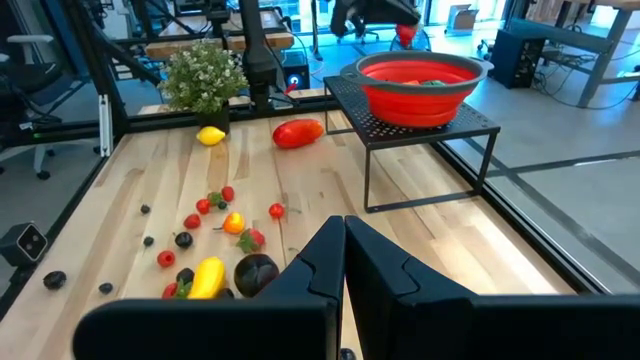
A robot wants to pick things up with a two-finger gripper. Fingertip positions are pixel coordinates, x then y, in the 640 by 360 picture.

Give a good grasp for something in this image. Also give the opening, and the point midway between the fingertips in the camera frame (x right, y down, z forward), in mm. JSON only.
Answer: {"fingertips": [[178, 309], [228, 265]], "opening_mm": 84, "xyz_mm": [-148, 140, 428]}

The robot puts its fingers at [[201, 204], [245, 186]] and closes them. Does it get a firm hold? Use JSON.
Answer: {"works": false, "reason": "finger_hits_object"}

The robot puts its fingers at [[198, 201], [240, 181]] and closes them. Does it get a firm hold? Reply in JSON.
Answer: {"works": false, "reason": "misses"}

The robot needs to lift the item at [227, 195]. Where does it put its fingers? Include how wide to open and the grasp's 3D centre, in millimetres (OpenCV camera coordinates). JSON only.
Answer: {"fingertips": [[192, 210], [239, 194]], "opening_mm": 86, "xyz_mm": [-180, 40, 580]}

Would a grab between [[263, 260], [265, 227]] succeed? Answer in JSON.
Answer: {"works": false, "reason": "slips"}

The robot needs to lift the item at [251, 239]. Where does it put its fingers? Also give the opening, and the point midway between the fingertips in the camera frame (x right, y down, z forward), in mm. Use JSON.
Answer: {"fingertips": [[253, 261], [260, 227]], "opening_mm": 71, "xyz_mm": [-90, 96, 490]}

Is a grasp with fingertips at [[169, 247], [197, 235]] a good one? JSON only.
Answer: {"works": true}

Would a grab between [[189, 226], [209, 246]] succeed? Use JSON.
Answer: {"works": false, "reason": "misses"}

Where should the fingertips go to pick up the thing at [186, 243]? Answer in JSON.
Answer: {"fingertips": [[169, 249], [199, 237]]}

